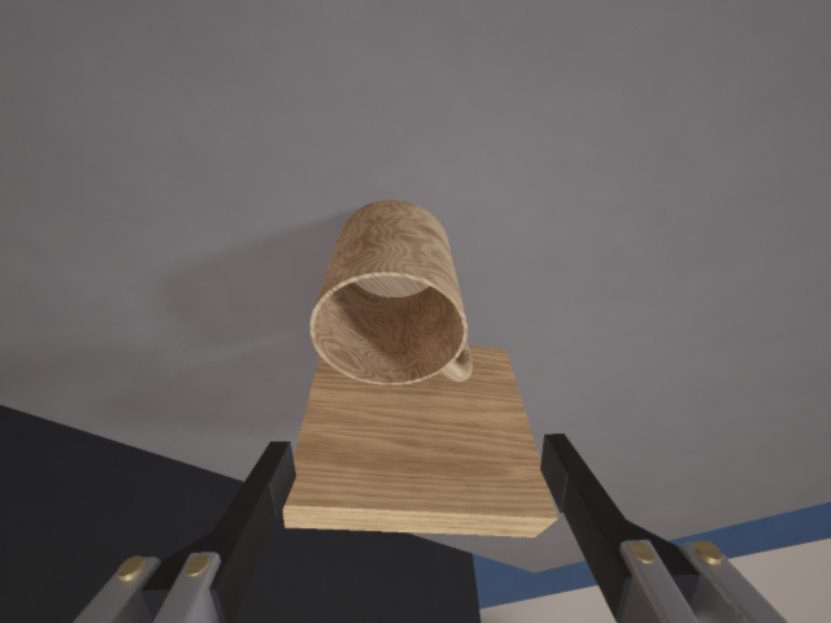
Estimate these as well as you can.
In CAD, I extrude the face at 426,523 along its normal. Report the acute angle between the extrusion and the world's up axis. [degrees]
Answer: 0
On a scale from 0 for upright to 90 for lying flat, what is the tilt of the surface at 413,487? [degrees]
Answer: 0
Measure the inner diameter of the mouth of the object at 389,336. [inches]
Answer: 2.7
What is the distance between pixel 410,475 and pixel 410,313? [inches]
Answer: 3.6
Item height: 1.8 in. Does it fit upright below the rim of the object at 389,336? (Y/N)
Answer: Y
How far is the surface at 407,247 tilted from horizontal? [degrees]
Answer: 89
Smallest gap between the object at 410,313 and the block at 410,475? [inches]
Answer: 0.9
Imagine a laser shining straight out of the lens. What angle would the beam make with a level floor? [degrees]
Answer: 49
